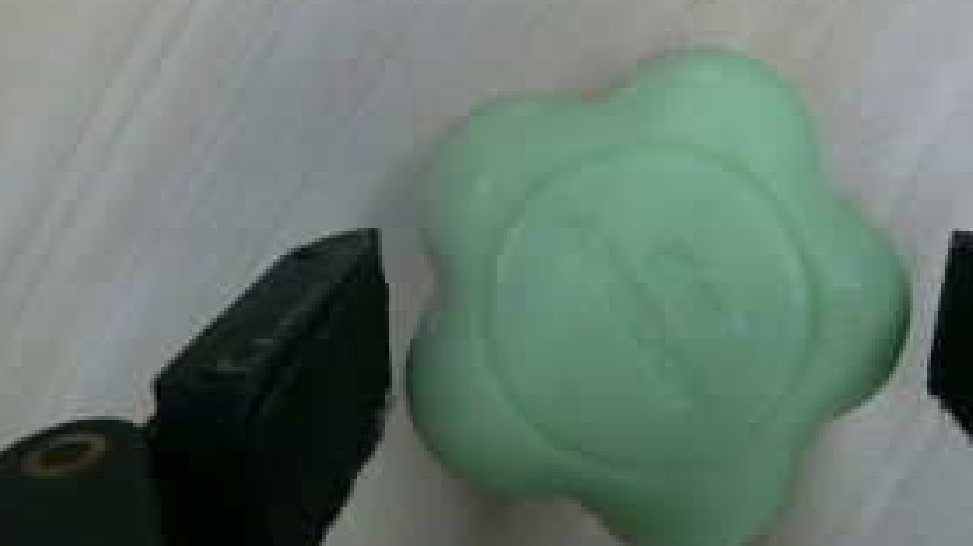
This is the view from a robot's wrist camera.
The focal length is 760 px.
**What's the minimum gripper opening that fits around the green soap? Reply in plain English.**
roughly 6.0 centimeters

